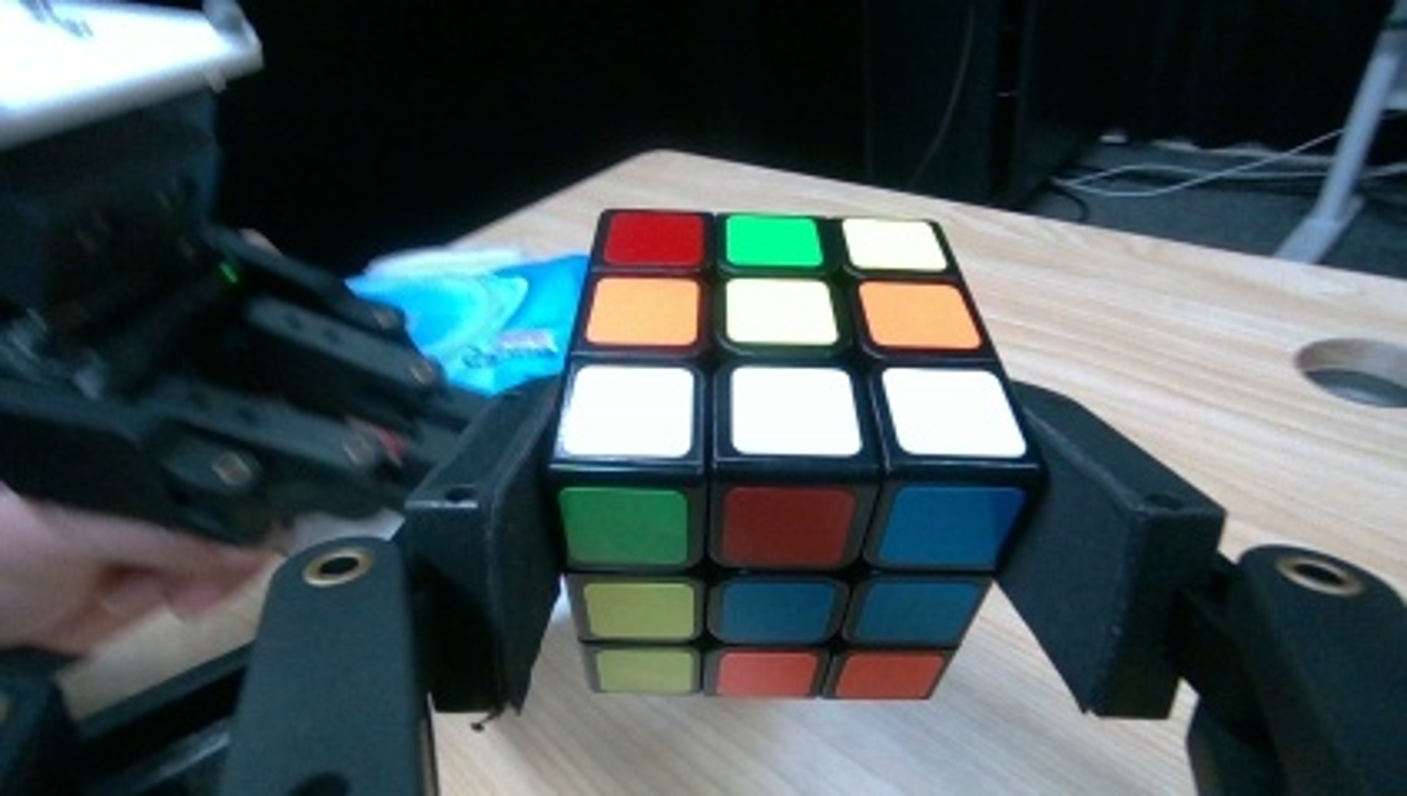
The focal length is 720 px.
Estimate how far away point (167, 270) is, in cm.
16.1
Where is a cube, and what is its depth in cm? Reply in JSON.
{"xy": [781, 449], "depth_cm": 7.1}
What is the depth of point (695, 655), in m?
0.097
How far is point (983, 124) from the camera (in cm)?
141.1
